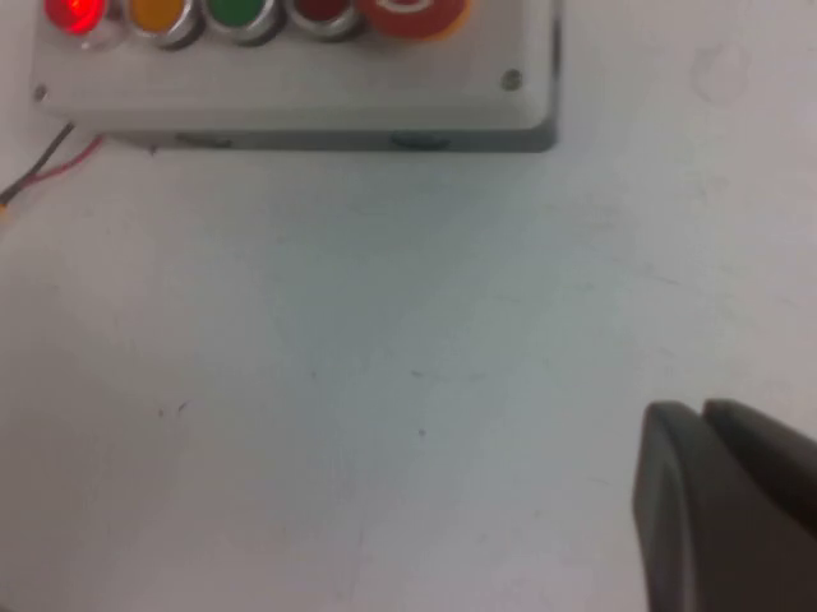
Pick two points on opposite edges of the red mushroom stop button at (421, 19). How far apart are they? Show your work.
Real size ≈ 3.1 cm
Endpoints: (369, 19), (464, 19)
Apparent size = 464 − 369 = 95 px
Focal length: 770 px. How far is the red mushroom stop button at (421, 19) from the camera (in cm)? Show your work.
Distance from the camera = focal length × real size / apparent size = 770 × 3.1 / 95 = 25.1 cm
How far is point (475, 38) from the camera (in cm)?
25.2
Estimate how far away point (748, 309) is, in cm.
28.2
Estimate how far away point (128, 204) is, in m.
0.372
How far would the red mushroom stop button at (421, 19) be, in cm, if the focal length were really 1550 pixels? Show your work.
Distance from the camera = focal length × real size / apparent size = 1550 × 3.1 / 95 = 50.6 cm
